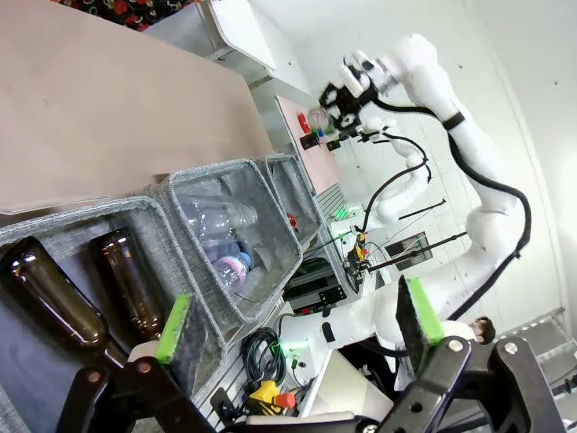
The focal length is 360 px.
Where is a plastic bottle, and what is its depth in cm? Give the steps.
Position in the image: (232, 268)
Edge pixels: (228, 256), (241, 282)
Span in pixels = √((241 - 228)² + (282 - 256)²) = 29 px
Actual span ≈ 4.6 cm
Depth = focal length · actual span / span in pixels = 360 · 4.6 / 29 = 57.1 cm
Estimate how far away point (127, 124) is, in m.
0.52
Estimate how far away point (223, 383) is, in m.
0.70
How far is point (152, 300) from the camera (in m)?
0.38
